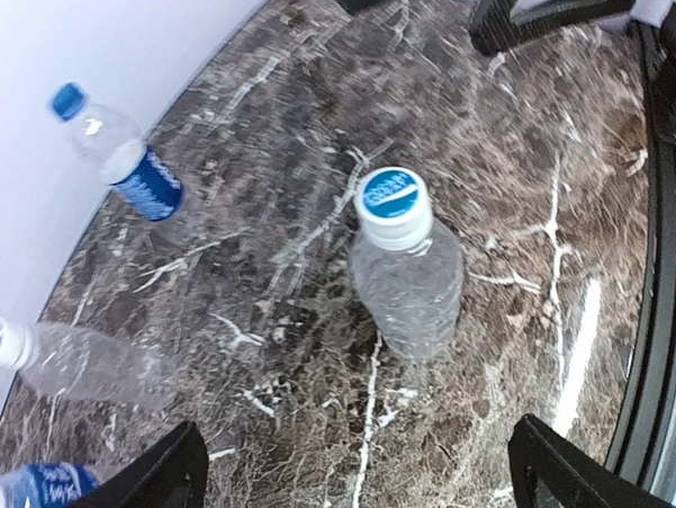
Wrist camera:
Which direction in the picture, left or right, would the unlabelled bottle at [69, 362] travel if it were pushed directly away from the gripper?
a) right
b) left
b
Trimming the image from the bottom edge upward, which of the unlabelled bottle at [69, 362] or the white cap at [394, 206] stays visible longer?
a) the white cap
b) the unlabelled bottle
a
